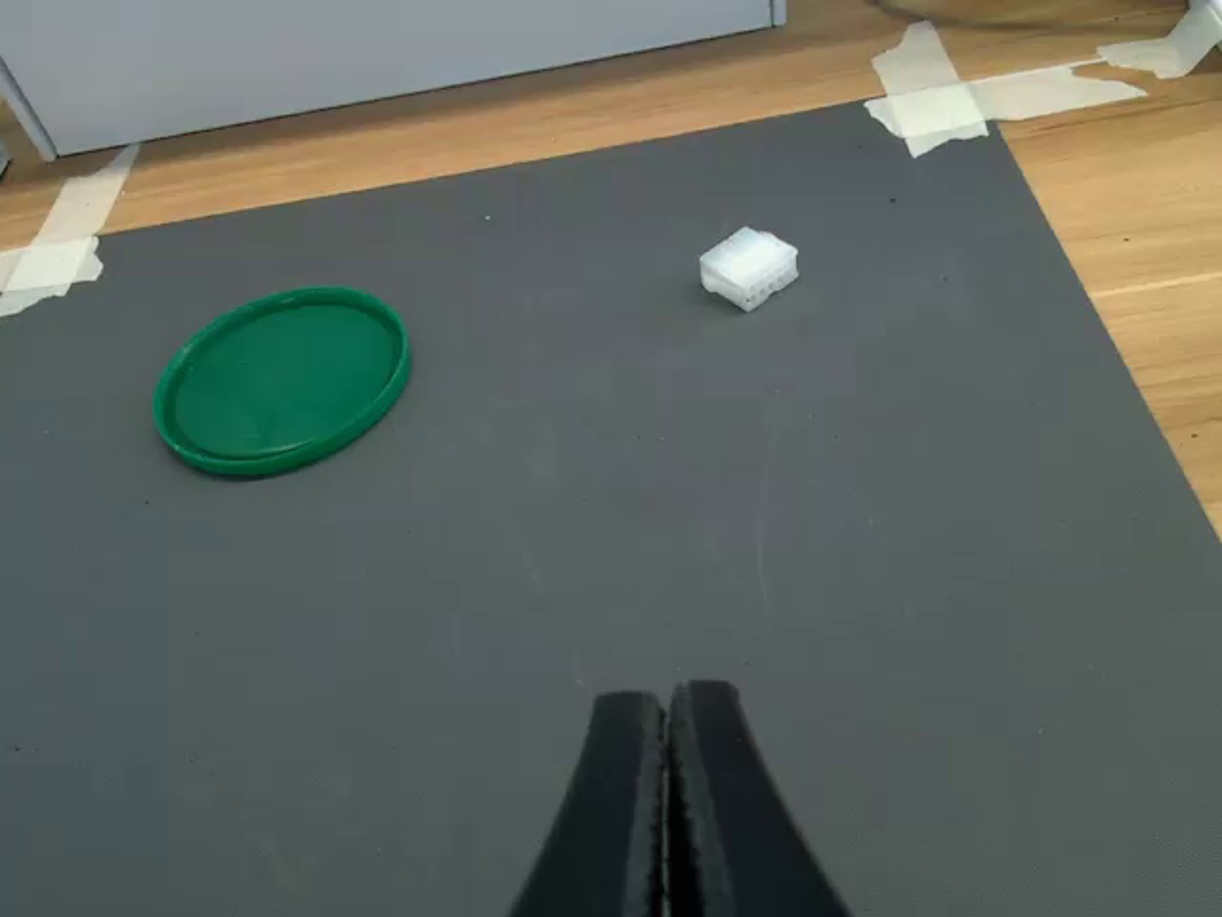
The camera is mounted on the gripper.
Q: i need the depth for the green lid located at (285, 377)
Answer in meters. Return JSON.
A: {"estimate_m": 0.407}
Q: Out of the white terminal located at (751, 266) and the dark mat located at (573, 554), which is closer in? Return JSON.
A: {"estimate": "dark mat"}
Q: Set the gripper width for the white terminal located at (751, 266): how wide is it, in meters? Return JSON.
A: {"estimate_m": 0.030}
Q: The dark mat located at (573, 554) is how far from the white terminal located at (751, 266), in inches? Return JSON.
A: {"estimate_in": 4.8}
